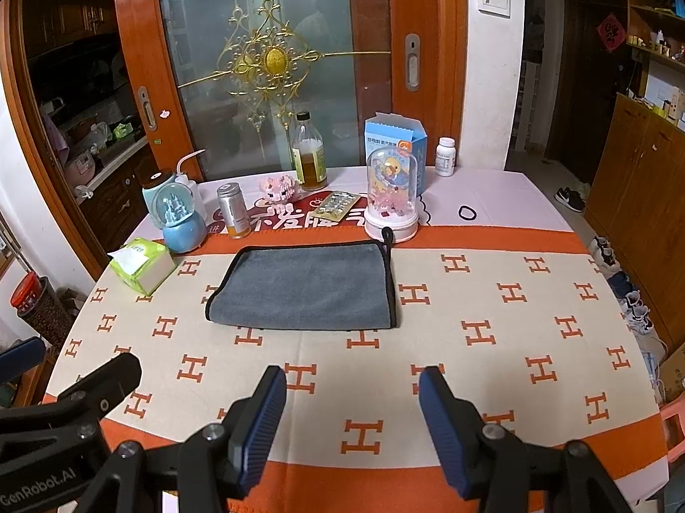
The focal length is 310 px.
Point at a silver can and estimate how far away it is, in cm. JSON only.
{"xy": [230, 198], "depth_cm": 55.3}
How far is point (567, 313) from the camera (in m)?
0.433
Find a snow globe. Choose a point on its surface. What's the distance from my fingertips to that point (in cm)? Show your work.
Where the fingertips would meet: pixel (354, 376), depth ≈ 12.9 cm
Snow globe: pixel (391, 167), depth ≈ 48.0 cm
Ahead = object depth − fingertip depth = 48.0 − 12.9 = 35.1 cm
Right of the fingertips ≈ 6.4 cm
Down from the fingertips ≈ -24.8 cm
Distance = √(ahead² + right² + down²) = √(35.1² + 6.4² + (-24.8)²) = 43.5 cm
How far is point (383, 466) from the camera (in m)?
0.314
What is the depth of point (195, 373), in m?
0.405
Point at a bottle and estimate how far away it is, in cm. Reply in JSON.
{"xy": [307, 142], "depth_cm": 64.3}
